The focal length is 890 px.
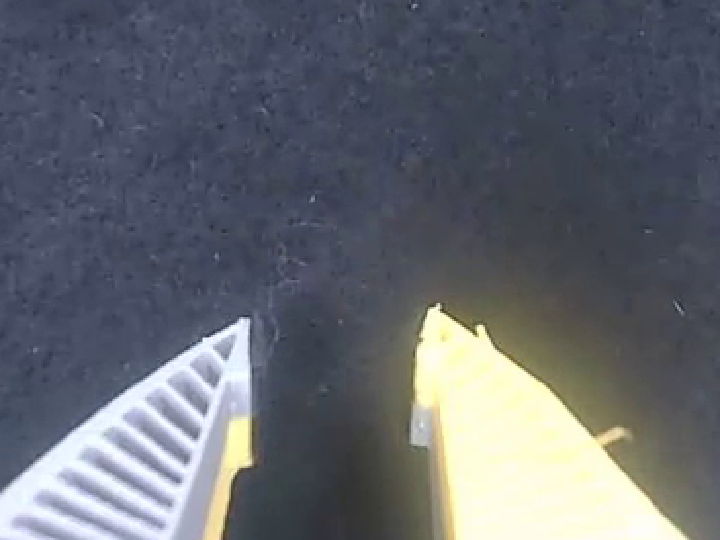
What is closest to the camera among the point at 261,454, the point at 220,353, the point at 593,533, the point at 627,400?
the point at 593,533

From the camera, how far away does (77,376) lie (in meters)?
0.135

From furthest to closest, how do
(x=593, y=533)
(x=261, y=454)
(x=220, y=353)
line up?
1. (x=261, y=454)
2. (x=220, y=353)
3. (x=593, y=533)

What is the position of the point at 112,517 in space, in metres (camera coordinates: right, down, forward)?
(-0.025, 0.025, 0.092)

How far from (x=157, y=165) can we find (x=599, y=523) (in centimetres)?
8.3

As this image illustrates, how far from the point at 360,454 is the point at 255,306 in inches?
1.21

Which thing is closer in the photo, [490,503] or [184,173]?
[490,503]

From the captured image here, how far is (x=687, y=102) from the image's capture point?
16.5cm

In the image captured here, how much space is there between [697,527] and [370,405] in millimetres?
69

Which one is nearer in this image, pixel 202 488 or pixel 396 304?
pixel 202 488

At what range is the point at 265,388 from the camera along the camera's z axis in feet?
0.471

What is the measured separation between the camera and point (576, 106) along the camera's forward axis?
15.8 centimetres

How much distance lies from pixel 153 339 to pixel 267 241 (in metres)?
0.023

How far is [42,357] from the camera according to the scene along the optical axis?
0.133 m

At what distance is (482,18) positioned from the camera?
0.152m

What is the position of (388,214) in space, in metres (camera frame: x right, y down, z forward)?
(0.005, -0.009, 0.148)

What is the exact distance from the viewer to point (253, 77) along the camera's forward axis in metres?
0.141

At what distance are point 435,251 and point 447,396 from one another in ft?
0.134

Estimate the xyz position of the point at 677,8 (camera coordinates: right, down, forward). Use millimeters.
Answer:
(59, -49, 164)

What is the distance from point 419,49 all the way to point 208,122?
0.125 ft

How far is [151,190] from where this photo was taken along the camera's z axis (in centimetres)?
13.7

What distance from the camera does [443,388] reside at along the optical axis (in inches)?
4.65

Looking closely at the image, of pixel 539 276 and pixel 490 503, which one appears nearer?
pixel 490 503
